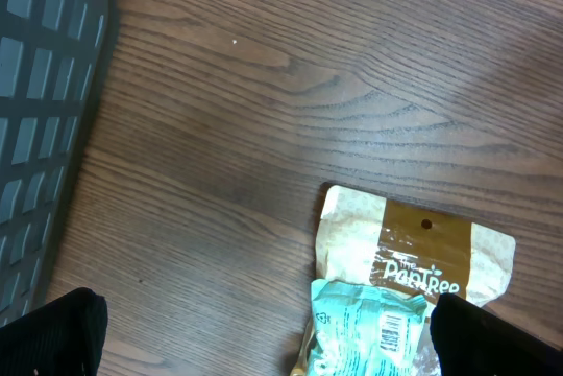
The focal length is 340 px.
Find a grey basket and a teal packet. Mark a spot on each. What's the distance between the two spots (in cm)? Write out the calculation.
Grey basket: at (16, 63), depth ≈ 15.1 cm
Teal packet: at (368, 322), depth ≈ 23.6 cm
Difference across the image ≈ 23.8 cm
Depth difference = 23.6 − 15.1 = 8.5 cm
Total distance = √(difference across the image² + depth difference²) = √(23.8² + 8.5²) = 25.3 cm
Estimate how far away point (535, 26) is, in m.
0.24
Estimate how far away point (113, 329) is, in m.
0.31
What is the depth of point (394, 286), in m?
0.24
